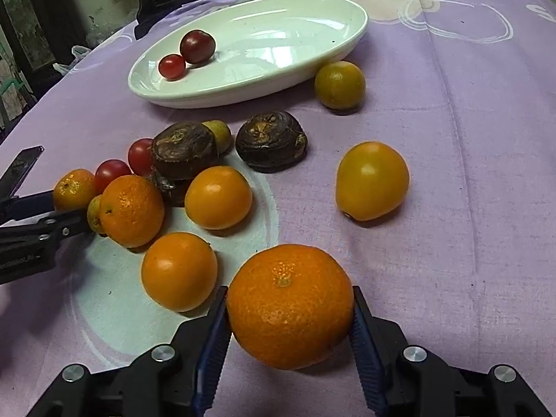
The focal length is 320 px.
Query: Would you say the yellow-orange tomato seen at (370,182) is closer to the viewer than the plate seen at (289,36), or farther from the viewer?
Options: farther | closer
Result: closer
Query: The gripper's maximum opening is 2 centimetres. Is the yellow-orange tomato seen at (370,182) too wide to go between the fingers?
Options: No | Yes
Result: Yes
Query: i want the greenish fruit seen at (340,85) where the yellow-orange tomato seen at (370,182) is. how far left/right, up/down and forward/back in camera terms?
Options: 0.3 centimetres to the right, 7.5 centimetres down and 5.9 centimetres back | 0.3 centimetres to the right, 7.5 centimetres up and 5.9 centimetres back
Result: 0.3 centimetres to the right, 7.5 centimetres down and 5.9 centimetres back
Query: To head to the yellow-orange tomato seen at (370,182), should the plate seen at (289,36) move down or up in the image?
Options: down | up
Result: down
